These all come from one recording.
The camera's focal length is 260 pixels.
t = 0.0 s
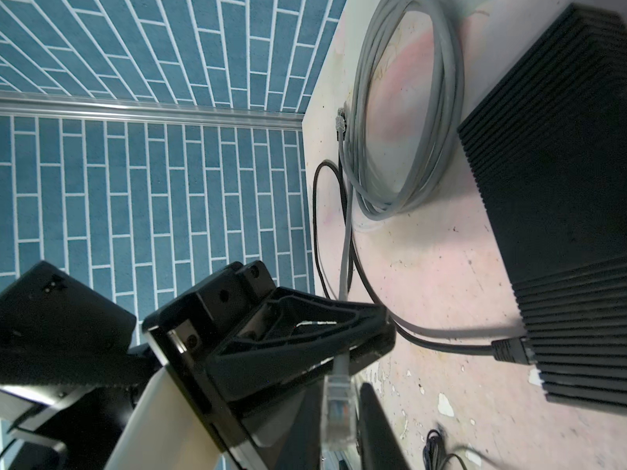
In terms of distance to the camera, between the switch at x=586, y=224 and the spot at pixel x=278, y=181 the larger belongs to the spot at pixel x=278, y=181.
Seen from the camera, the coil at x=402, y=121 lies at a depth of 0.25 meters.
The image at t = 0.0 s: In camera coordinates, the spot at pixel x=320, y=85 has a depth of 0.52 meters.
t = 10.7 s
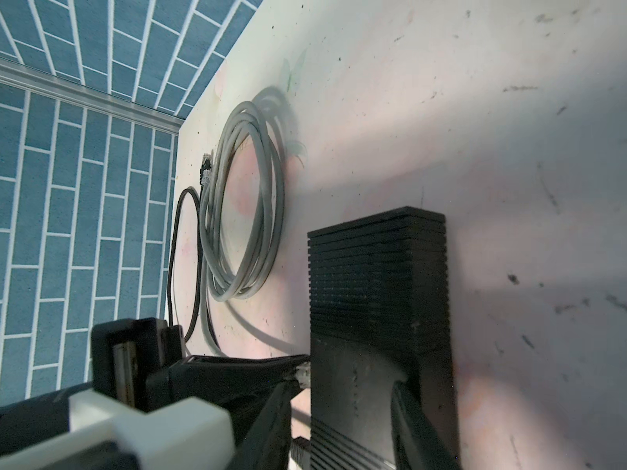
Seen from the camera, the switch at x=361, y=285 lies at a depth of 0.11 meters.
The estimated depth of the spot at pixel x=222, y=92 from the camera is 0.41 meters.
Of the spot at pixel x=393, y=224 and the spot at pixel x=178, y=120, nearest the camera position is the spot at pixel x=393, y=224.
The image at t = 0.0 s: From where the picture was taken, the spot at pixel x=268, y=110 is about 0.73 meters away.
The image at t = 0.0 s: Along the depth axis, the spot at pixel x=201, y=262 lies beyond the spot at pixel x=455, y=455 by 0.50 meters.
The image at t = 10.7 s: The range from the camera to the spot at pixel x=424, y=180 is 0.12 meters.
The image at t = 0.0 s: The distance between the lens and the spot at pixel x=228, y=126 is 0.73 meters.
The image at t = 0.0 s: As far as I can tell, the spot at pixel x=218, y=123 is 0.72 meters from the camera.
